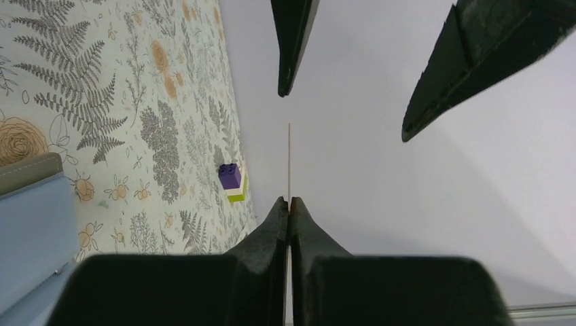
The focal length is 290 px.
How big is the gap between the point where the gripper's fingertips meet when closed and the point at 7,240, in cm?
15.0

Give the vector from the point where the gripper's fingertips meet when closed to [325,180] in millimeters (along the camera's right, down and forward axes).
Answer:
(91, 19, 630)

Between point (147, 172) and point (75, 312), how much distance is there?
12.76 inches

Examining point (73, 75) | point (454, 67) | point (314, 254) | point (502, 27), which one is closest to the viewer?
point (314, 254)

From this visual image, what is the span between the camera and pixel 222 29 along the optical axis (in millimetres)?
711

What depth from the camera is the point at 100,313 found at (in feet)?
0.097

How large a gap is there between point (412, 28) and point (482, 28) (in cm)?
65.0

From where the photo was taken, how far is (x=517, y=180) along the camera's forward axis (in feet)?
2.402

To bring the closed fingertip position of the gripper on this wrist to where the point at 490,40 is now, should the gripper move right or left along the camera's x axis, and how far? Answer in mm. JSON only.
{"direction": "right", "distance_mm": 79}

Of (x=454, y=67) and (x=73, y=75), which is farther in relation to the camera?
(x=73, y=75)

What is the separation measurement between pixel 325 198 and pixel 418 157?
0.259 m

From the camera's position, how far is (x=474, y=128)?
2.340 ft

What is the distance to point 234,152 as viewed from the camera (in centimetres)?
67.9

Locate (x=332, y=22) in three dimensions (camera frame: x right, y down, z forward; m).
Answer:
(0.099, -0.342, 0.693)

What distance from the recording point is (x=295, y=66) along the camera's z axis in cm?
14.4

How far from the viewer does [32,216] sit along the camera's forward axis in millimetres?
167

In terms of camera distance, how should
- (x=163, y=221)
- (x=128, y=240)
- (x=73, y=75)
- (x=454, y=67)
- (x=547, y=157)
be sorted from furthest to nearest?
(x=547, y=157), (x=163, y=221), (x=128, y=240), (x=73, y=75), (x=454, y=67)

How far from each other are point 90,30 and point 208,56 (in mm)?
331

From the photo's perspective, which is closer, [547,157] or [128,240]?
[128,240]

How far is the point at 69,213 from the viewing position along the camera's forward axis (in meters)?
0.194

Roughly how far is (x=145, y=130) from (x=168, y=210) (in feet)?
0.330

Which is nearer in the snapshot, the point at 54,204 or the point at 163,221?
the point at 54,204

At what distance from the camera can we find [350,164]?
2.501 ft

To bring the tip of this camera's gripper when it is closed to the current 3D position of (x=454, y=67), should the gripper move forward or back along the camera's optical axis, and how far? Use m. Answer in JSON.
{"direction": "back", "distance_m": 0.018}

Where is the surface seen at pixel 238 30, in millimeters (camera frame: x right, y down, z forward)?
(-128, -334, 720)

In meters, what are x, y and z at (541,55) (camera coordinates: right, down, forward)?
(0.095, -0.042, 0.111)

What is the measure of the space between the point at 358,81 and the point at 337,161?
20.7cm
